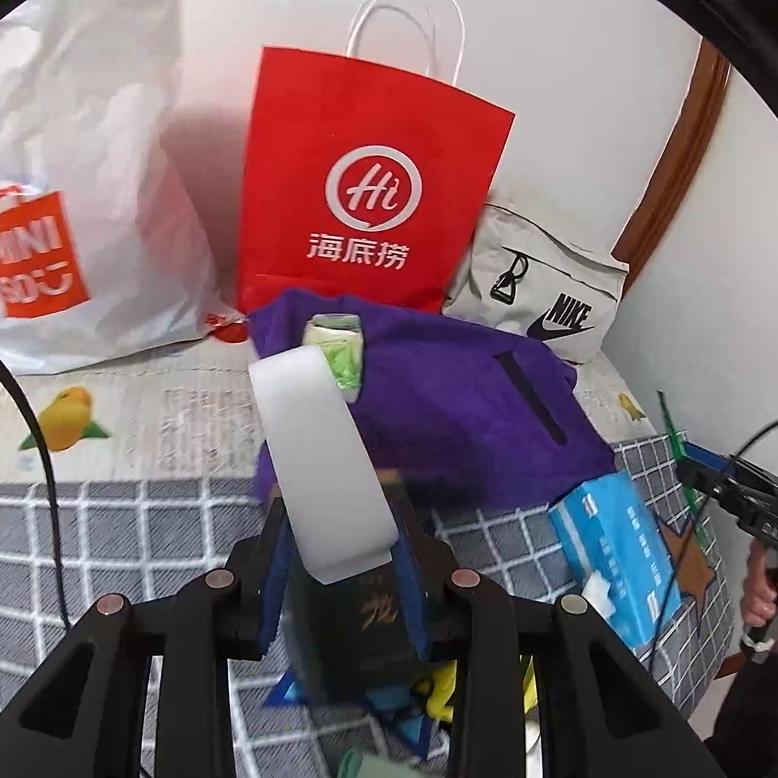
Say the white plastic bag @ column 82, row 258 is blown leftward. Does it drift toward the middle or the edge of the image? The edge.
If I poke the white plastic bag @ column 82, row 258 on its right side, will it slide toward the centre of the photo? No.
